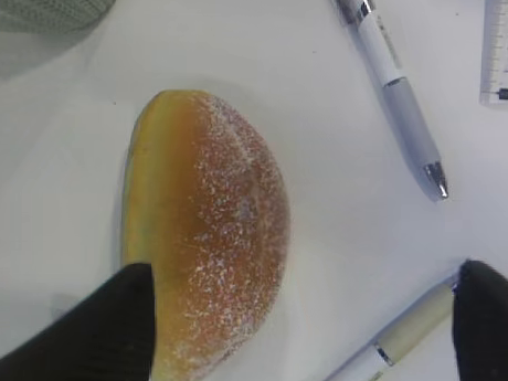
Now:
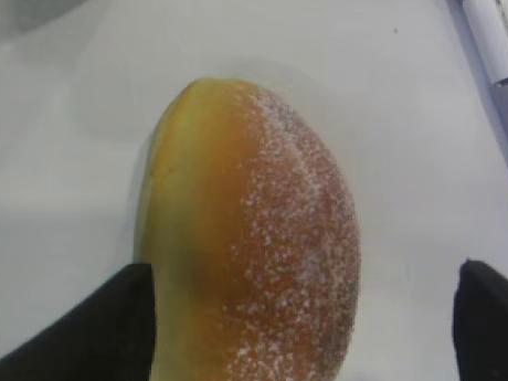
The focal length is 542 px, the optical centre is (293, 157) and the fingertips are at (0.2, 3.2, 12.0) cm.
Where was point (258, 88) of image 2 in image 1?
[209, 95]
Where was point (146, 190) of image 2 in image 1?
[129, 164]
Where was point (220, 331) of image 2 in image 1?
[183, 255]
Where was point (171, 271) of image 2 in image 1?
[147, 215]
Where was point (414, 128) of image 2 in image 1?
[329, 123]
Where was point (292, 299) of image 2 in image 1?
[230, 229]
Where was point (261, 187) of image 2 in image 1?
[207, 156]
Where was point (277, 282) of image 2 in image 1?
[220, 218]
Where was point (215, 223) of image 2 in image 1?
[176, 182]
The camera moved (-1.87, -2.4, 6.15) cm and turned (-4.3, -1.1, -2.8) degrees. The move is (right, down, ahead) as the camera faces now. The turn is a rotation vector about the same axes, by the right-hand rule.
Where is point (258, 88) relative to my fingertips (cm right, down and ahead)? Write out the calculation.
Same point in image 1: (209, 95)
Lens distortion: small
Corrected for the turn = (209, 95) rotated by (4.3, 1.1, 2.8) degrees = (223, 50)
Parallax in y = 50 − 88 = -38 px
Pixels from centre = 50 − 157 = -107 px
Depth = (focal length × move down − pixels from centre × move ahead) / parallax = (542 × (-2.4) − (-107) × 6.15) / (-38) = (-1300.8 − (-658.05)) / (-38) = -642.75 / (-38) = 16.9 cm
Right of the camera = (x − centre x) × depth / focal length = (258 − 293) × 16.9 / 542 = -1.1 cm
Down from the camera = (y − centre y) × depth / focal length = (88 − 157) × 16.9 / 542 = -2.2 cm
Offset = (right, down, depth) − fingertips = (-1.1, -2.2, 16.9) − (0.2, 3.2, 12.0) = (-1.3, -5.4, 4.9) cm
Between the fingers? no
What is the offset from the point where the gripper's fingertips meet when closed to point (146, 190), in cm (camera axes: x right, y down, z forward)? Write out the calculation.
Same point in image 1: (129, 164)
Lens distortion: small
Corrected for the turn = (129, 164) rotated by (4.3, 1.1, 2.8) degrees = (141, 116)
Parallax in y = 116 − 190 = -74 px
Pixels from centre = 116 − 157 = -41 px
Depth = (focal length × move down − pixels from centre × move ahead) / parallax = (542 × (-2.4) − (-41) × 6.15) / (-74) = (-1300.8 − (-252.15)) / (-74) = -1048.65 / (-74) = 14.2 cm
Right of the camera = (x − centre x) × depth / focal length = (146 − 293) × 14.2 / 542 = -3.9 cm
Down from the camera = (y − centre y) × depth / focal length = (190 − 157) × 14.2 / 542 = 0.9 cm
Offset = (right, down, depth) − fingertips = (-3.9, 0.9, 14.2) − (0.2, 3.2, 12.0) = (-4.1, -2.3, 2.2) cm
Between the fingers? no
